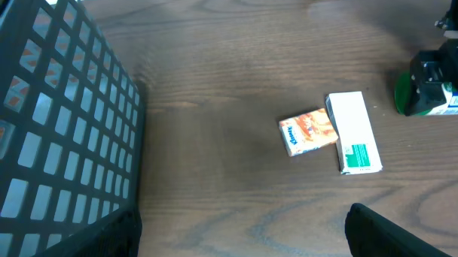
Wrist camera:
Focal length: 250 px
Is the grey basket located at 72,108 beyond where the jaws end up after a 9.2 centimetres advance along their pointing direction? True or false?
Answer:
true
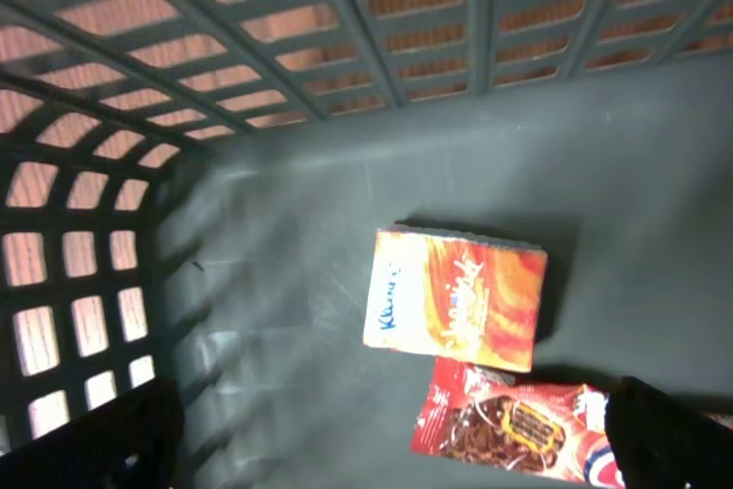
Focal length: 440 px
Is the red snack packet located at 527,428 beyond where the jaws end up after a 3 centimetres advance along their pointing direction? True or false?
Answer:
true
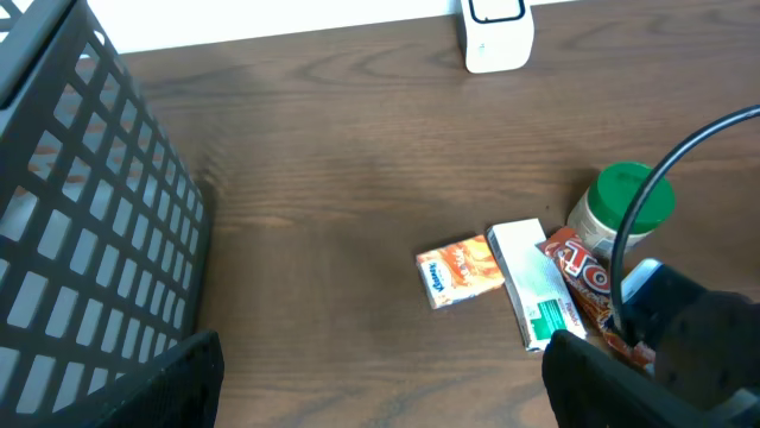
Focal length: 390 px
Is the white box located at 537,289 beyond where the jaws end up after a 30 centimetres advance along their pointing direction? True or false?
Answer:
false
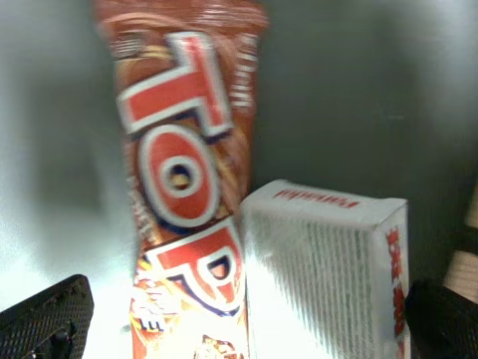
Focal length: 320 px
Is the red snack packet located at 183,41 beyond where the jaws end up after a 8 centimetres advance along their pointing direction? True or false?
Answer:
false
